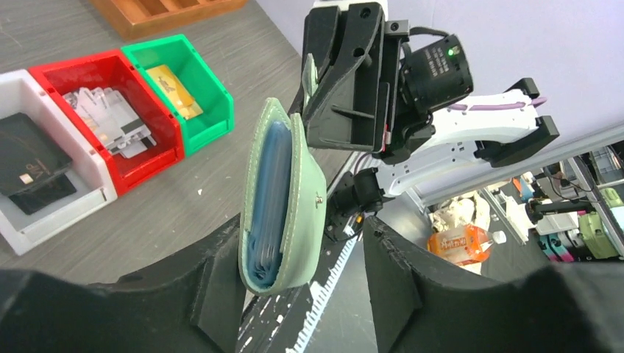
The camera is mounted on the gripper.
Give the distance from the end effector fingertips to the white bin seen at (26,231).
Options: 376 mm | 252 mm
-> 376 mm
